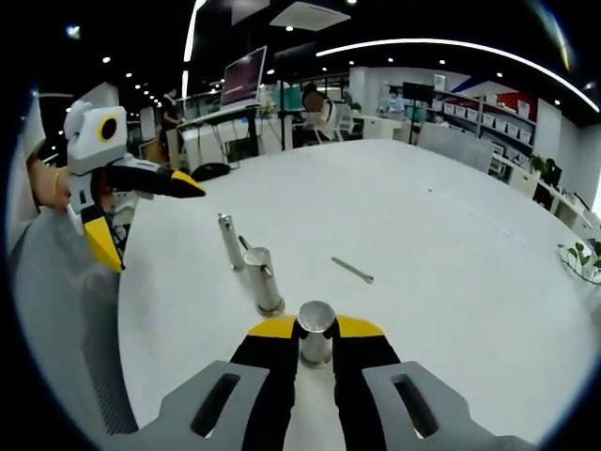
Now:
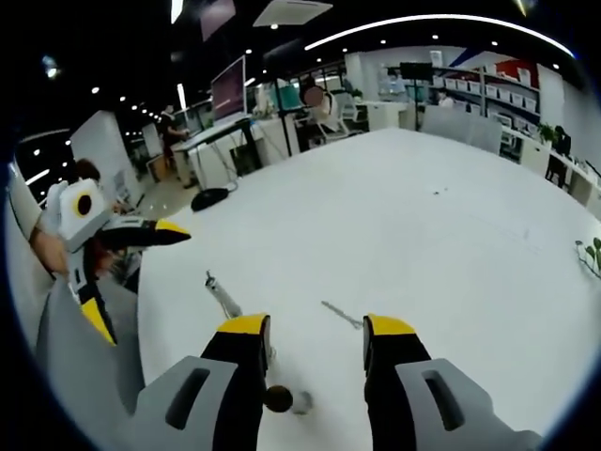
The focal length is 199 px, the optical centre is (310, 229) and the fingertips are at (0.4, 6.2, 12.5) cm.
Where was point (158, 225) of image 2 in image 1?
[175, 174]
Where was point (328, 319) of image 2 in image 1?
[338, 273]
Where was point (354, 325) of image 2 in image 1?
[365, 279]
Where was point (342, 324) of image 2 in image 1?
[353, 278]
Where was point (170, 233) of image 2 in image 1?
[185, 185]
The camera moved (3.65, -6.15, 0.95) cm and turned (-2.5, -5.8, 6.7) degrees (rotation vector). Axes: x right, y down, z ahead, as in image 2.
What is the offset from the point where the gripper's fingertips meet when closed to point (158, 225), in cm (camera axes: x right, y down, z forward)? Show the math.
In image 1: (175, 174)
Lens distortion: too large to triangulate
Depth ≈ 18.7 cm
Right of the camera ≈ -18.2 cm
Down from the camera ≈ -0.5 cm
From the fingertips = (right, down, depth) - fingertips = (-18.2, -0.5, 18.7) - (0.4, 6.2, 12.5) = (-18.6, -6.7, 6.2) cm
Between the fingers? no
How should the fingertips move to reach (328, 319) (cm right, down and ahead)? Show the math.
In image 1: (338, 273)
Lens distortion: too large to triangulate
Depth ≈ 19.2 cm
Right of the camera ≈ 1.8 cm
Down from the camera ≈ 9.4 cm
From the fingertips = (right, down, depth) - fingertips = (1.8, 9.4, 19.2) - (0.4, 6.2, 12.5) = (1.4, 3.2, 6.7) cm
Between the fingers? no
